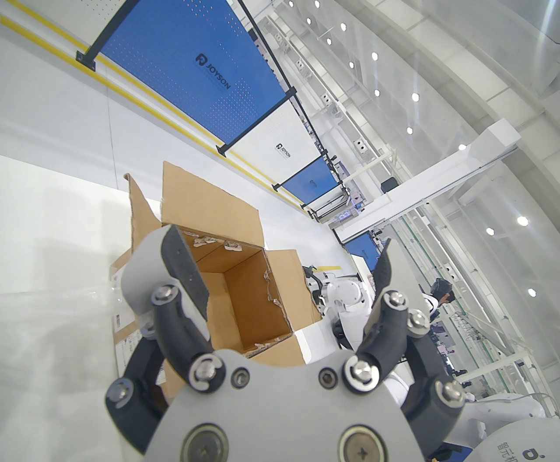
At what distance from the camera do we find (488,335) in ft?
18.284

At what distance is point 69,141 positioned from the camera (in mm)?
1025

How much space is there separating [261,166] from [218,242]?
3008mm

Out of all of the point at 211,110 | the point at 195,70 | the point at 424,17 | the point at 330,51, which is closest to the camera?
the point at 195,70

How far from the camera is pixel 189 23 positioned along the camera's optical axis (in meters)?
1.488

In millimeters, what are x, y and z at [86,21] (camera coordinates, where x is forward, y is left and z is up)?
(1259, 1392, 1471)

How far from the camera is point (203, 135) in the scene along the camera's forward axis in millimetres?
2461

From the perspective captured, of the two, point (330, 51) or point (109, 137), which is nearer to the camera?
point (109, 137)

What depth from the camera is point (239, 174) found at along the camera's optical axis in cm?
292.3

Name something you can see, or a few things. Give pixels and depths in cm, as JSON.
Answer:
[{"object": "box", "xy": [210, 210], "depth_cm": 43.2}]

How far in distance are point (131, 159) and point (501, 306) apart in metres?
8.841

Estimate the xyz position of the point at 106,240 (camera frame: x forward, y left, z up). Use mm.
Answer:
(398, 353, -20)

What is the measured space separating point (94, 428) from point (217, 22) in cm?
232.8

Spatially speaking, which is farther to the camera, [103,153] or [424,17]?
[424,17]

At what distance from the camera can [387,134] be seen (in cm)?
656.6

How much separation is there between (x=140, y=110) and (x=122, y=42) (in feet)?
1.559

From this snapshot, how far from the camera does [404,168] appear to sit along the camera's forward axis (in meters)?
6.305

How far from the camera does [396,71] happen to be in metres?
5.960
